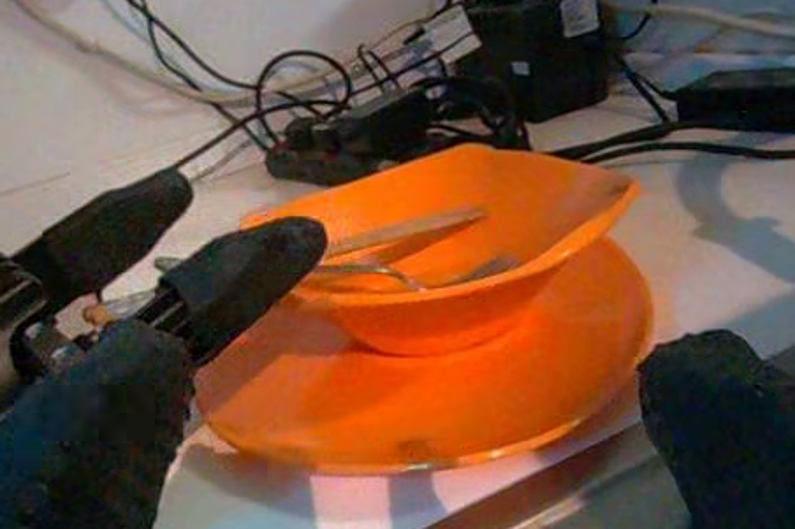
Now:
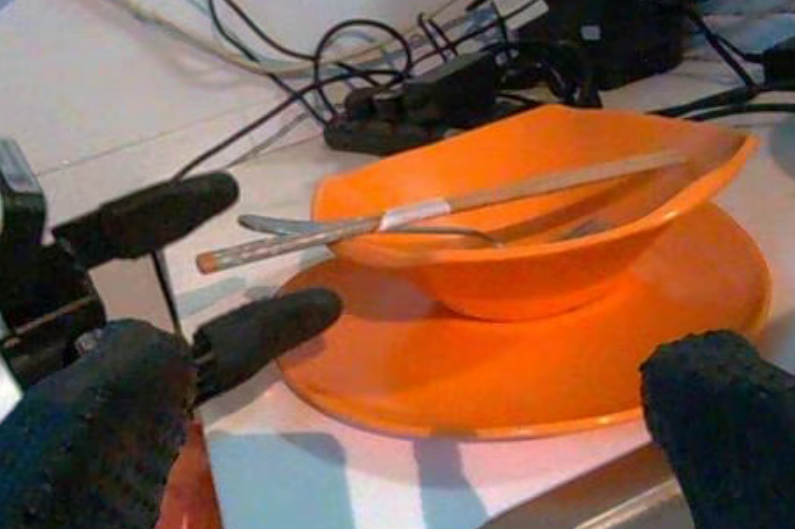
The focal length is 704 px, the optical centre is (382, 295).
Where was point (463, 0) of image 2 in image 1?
[402, 33]
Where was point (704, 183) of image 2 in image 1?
[591, 226]
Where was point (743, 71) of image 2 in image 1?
[659, 108]
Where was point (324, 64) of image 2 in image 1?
[266, 93]
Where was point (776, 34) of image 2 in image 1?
[691, 73]
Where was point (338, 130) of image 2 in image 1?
[279, 159]
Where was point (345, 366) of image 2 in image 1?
[259, 401]
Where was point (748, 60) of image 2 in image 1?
[665, 97]
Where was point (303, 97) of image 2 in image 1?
[246, 125]
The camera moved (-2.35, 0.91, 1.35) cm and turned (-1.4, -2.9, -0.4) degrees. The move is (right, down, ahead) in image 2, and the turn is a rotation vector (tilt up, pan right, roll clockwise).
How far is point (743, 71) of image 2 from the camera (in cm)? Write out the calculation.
Match in image 1: (659, 108)
Lens distortion: small
Corrected for the turn = (659, 108) rotated by (1.4, 2.9, 0.4) degrees = (705, 87)
Disparity in x = 705 - 743 = -38 px
Pixels from centre = 705 - 382 = 323 px
Depth = (focal length * move right - pixels from centre * move ahead) / disparity = (704 * (-2.35) - 323 * 1.35) / (-38) = (-1654.4 - 436.05) / (-38) = -2090.45 / (-38) = 55.0 cm
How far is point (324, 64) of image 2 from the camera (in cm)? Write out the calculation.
Match in image 1: (266, 93)
Lens distortion: small
Corrected for the turn = (266, 93) rotated by (1.4, 2.9, 0.4) degrees = (303, 75)
Disparity in x = 303 - 324 = -21 px
Pixels from centre = 303 - 382 = -79 px
Depth = (focal length * move right - pixels from centre * move ahead) / disparity = (704 * (-2.35) - (-79) * 1.35) / (-21) = (-1654.4 - (-106.65)) / (-21) = -1547.75 / (-21) = 73.7 cm
